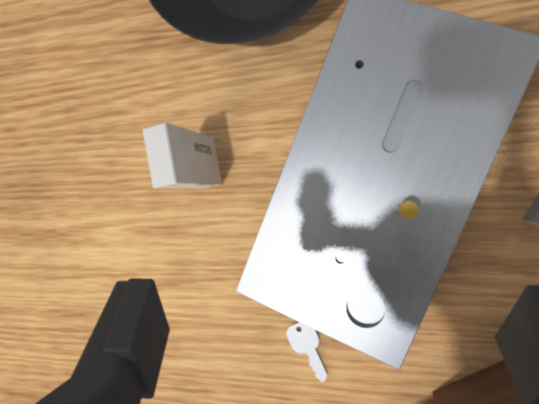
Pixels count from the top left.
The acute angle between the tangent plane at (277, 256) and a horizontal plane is 0°.
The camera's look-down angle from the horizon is 75°.
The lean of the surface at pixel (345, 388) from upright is 90°.
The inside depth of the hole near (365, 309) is 0.6 centimeters.
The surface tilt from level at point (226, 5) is 0°.
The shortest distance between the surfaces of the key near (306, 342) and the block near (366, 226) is 0.9 centimeters.
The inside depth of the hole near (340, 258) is 0.5 centimeters.
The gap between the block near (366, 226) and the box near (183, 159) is 4.4 centimeters.
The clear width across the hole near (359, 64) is 0.5 centimeters.
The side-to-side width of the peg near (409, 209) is 0.9 centimeters.
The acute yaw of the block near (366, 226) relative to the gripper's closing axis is 69°.
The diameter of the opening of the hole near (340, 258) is 0.7 centimeters.
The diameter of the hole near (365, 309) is 2.2 centimeters.
